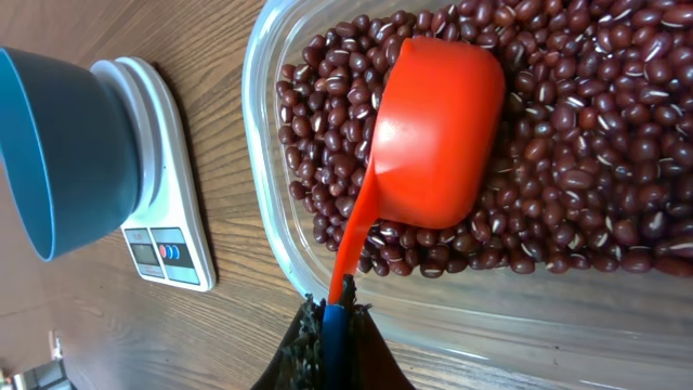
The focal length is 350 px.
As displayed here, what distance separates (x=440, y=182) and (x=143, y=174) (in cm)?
26.7

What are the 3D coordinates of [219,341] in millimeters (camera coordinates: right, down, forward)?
(-119, 142, 335)

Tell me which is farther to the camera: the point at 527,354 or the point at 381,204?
the point at 527,354

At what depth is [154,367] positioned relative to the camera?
1.536 feet

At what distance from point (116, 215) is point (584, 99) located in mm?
314

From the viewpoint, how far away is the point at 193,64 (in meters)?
0.28

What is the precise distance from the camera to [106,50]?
393mm

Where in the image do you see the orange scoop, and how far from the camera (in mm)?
(440, 119), 97 mm

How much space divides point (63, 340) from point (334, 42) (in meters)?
1.08

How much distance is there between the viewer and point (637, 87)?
0.330 ft

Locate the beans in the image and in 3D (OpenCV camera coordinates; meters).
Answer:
[606,141], at (0.079, -0.016, 0.104)

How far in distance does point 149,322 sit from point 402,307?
394 millimetres

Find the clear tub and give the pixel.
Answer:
[260,163]

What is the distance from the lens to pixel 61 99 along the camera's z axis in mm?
234

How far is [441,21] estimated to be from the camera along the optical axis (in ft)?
0.38

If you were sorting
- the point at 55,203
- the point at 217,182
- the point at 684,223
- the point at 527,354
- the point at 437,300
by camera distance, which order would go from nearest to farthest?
1. the point at 684,223
2. the point at 527,354
3. the point at 437,300
4. the point at 55,203
5. the point at 217,182

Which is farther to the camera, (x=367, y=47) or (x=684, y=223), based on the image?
(x=367, y=47)

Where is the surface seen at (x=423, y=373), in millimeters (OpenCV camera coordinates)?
(44, 98, 190)

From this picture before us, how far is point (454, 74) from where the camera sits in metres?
0.10

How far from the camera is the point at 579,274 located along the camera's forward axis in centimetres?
13.6
